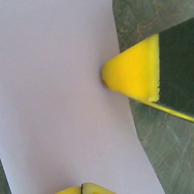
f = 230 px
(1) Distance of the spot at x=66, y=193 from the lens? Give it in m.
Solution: 0.079 m.
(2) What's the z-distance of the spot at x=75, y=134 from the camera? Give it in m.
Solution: 0.126 m.
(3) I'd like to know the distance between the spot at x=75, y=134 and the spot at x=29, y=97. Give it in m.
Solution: 0.034 m.
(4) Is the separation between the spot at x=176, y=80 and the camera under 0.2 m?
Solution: Yes.
